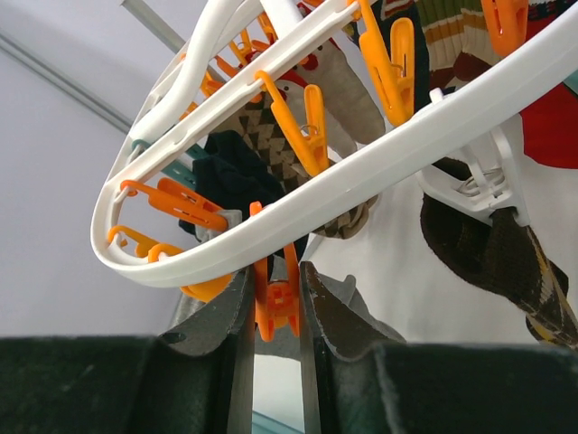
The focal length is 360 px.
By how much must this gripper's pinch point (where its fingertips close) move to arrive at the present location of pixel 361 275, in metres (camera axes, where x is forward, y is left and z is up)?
(0.407, -0.118, -0.066)

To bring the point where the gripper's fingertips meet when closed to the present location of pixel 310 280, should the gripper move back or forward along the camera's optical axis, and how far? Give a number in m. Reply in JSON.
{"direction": "back", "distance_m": 0.031}

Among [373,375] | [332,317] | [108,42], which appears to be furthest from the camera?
[108,42]

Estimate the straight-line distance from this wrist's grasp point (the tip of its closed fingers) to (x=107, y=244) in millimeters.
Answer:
119

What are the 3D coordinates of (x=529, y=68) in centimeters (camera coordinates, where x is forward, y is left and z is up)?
(9.5, -6.5, 4.1)

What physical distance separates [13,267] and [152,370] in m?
0.902

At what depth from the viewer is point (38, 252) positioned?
767mm

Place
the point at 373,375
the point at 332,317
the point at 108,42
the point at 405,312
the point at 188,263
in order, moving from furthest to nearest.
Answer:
the point at 108,42, the point at 405,312, the point at 188,263, the point at 332,317, the point at 373,375

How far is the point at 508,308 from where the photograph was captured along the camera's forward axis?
40.1 cm

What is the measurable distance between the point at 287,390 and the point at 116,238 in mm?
419

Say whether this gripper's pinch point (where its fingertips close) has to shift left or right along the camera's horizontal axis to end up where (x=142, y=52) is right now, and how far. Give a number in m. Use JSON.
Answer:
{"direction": "left", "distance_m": 0.292}

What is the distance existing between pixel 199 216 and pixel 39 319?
715mm

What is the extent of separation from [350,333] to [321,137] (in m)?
0.170

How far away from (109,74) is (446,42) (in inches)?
27.37

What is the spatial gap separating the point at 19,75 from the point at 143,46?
0.319 m

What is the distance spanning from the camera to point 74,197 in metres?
0.831

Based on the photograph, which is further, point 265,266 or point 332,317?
point 265,266

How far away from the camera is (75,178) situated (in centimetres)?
83.8

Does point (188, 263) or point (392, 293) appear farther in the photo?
point (392, 293)

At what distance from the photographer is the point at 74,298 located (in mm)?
806

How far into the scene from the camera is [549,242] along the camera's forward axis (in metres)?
0.407

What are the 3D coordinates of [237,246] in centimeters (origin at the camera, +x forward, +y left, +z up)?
(12.6, 1.8, -0.9)

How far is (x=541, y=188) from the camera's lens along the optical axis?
44.2cm

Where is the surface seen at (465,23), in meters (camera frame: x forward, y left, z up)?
(0.418, -0.211, 0.235)

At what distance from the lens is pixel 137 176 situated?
244 millimetres

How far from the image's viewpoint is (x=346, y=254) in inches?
23.45

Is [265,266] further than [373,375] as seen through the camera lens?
Yes
